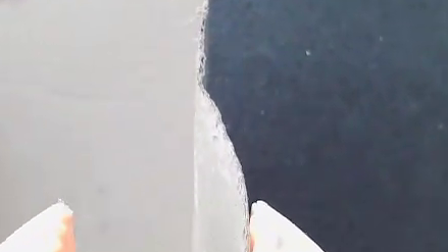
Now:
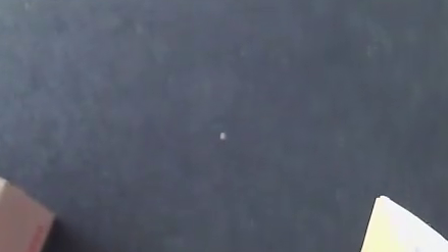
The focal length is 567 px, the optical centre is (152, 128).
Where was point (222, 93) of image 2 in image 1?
out of view
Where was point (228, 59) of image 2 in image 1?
out of view
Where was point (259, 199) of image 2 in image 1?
out of view
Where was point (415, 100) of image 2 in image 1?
out of view
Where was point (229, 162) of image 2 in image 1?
out of view
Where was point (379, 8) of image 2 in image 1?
out of view
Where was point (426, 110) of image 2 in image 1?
out of view
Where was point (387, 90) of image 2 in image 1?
out of view
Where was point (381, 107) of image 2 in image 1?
out of view
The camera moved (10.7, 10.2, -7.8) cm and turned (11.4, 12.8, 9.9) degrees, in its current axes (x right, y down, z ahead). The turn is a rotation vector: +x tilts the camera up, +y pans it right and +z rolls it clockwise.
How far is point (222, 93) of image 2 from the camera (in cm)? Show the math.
Same point in image 1: out of view, so can't triangulate
Depth by eye ≈ 35.7 cm
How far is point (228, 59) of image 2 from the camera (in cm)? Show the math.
Same point in image 1: out of view, so can't triangulate
Depth by eye ≈ 36.5 cm
